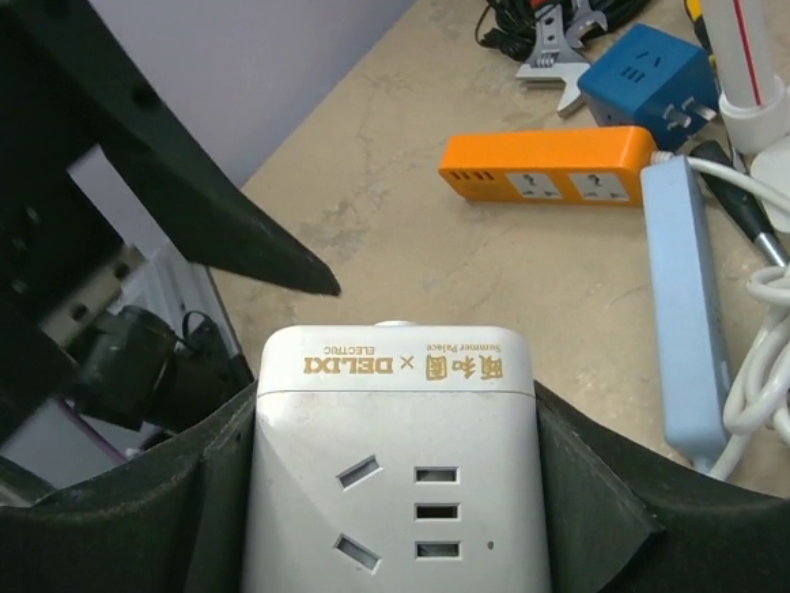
> If my eyes are on the orange block seen at (566, 165) and I'm where the camera is, should I glance right or left to spot the white DELIXI cube socket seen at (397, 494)?
Left
> Switching this landscape shot to portrait by rotating it 90 degrees to the right, is the orange block seen at (566, 165) above or below the white DELIXI cube socket?
Below
> If the orange block seen at (566, 165) were picked up and set down right beside the white DELIXI cube socket, would it have moved mostly toward the camera or away from the camera?
Toward the camera
